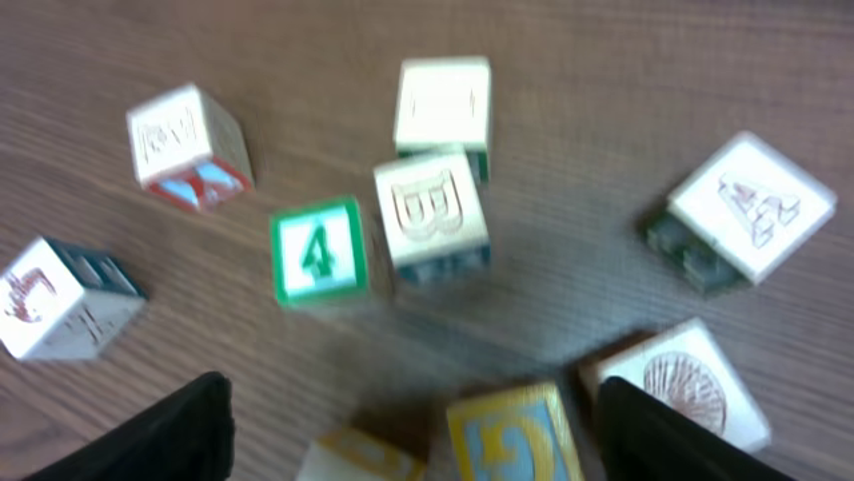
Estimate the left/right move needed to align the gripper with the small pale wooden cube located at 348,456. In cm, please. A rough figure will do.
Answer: left 2
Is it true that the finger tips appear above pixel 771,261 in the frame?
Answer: Nope
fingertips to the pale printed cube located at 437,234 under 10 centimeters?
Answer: Yep
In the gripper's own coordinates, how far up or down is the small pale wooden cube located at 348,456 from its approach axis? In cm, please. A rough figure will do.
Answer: down 3
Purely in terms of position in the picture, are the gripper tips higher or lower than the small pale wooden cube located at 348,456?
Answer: Higher
